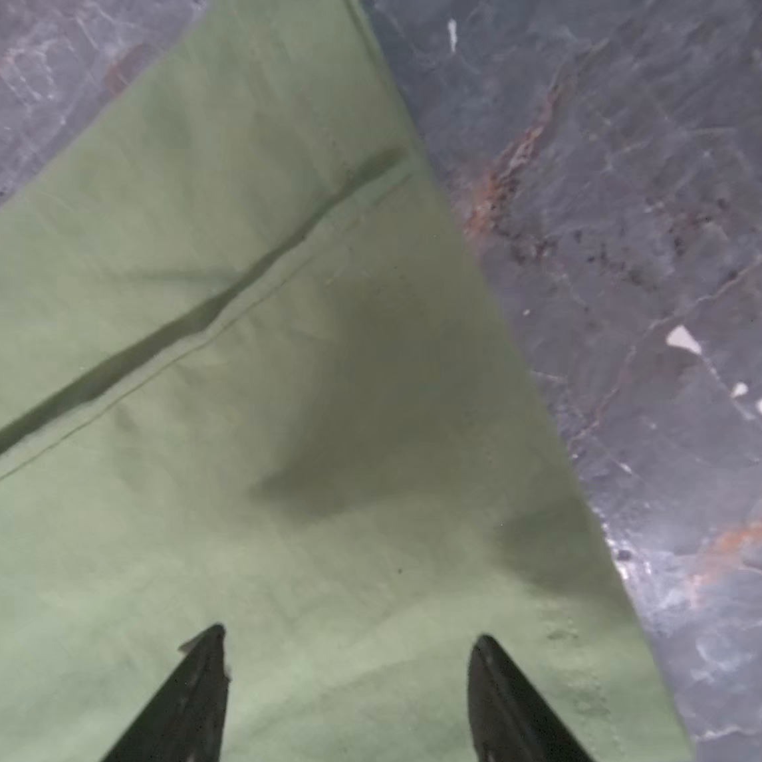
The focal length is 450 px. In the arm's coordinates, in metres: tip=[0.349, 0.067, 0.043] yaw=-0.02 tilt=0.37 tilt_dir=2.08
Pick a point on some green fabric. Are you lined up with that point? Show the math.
Green fabric: pixel (192, 408)
Going straight down, the gripper lands at: (367, 571)
Offset right in the picture ≈ -0.048 m
Offset up in the picture ≈ 0.043 m
Picture right, in the arm's axes = (cos(yaw), sin(yaw)) = (cos(-0.02), sin(-0.02)) = (1.000, -0.020)
Picture up, in the arm's axes = (-sin(yaw), cos(yaw)) = (0.020, 1.000)
Move = offset right * picture right + offset up * picture up = -0.048 * (1.000, -0.020) + 0.043 * (0.020, 1.000) = (-0.047, 0.044) m
Goal = tip + move = (0.349, 0.067) + (-0.047, 0.044) = (0.302, 0.111) m
Distance to move = sqrt((-0.047)^2 + 0.044^2) = 0.064 m
Lined up (within 0.02 m)? 0.064 >= 0.02, so no
